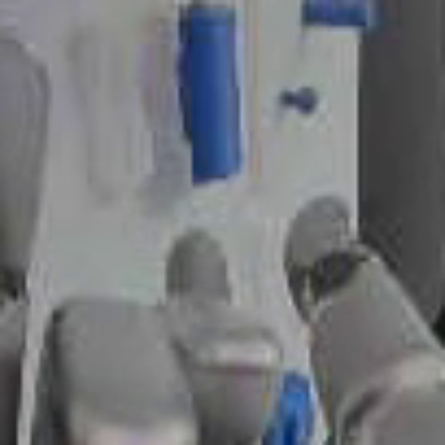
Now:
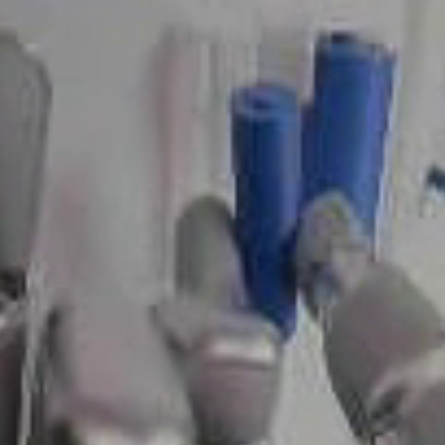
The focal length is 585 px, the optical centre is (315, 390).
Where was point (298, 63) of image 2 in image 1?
[167, 32]
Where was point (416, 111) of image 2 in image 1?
[261, 50]
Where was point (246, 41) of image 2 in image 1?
[128, 24]
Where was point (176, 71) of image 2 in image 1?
[85, 50]
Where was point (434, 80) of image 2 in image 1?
[272, 23]
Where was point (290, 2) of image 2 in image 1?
out of view
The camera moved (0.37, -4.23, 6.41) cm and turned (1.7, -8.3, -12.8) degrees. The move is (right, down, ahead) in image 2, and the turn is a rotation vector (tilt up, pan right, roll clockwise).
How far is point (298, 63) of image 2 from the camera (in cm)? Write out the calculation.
Same point in image 1: (167, 32)
Lens distortion: too large to triangulate
Depth ~ 17.6 cm
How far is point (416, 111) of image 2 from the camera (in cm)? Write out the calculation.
Same point in image 1: (261, 50)
Lens distortion: too large to triangulate
Depth ~ 23.5 cm
